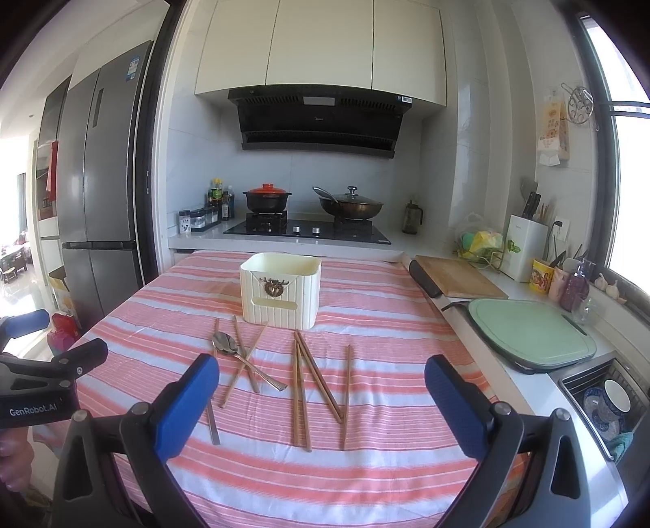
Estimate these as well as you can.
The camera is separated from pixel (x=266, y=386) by 36 centimetres.
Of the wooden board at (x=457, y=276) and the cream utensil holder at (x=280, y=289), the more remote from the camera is the wooden board.
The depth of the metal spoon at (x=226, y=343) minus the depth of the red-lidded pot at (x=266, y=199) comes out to -70 centimetres.
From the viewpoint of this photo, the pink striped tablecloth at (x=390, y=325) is 55 centimetres away.
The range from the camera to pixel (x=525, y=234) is 69 centimetres.
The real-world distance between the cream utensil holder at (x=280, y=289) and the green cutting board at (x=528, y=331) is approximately 55 centimetres.
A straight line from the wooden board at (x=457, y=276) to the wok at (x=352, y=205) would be 58 centimetres long.
